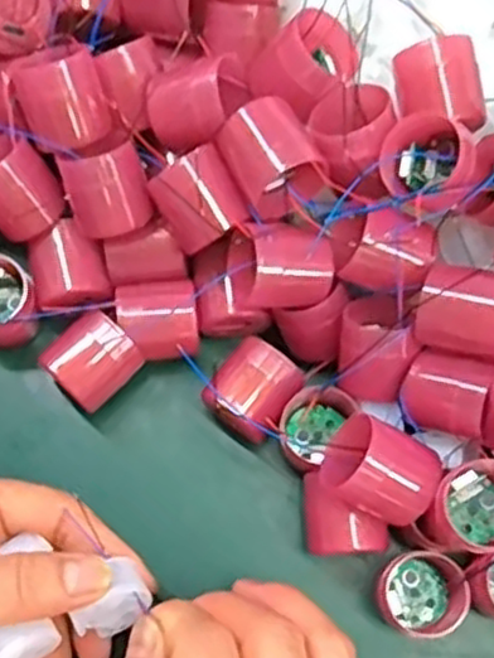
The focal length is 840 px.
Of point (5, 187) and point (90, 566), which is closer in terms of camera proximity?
point (90, 566)

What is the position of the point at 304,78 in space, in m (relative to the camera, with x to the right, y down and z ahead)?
(0.020, -0.088, 0.308)

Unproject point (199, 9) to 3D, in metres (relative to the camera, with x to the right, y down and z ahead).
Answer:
(-0.018, -0.120, 0.331)

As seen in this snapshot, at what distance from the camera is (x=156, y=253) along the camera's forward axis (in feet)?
1.076

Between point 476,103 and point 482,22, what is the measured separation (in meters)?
0.057

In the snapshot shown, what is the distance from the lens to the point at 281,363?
315mm

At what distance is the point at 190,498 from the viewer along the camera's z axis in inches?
12.72

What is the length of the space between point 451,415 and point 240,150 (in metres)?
0.116

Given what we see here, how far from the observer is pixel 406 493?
0.275 meters

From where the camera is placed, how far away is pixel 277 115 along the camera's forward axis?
0.292 meters

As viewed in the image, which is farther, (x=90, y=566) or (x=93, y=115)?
(x=93, y=115)

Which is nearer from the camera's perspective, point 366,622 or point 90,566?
point 90,566

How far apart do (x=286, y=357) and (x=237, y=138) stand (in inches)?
3.21

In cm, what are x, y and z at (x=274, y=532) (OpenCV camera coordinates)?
(1.0, 7.8, 31.5)

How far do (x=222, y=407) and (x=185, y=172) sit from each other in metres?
0.086

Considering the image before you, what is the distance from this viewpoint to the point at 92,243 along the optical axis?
322 mm

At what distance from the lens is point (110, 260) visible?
324mm

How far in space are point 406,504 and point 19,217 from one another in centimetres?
17.4

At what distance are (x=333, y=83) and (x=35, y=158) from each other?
11.1 centimetres

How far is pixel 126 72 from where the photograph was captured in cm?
31.8

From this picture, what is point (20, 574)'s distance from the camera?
24.3cm
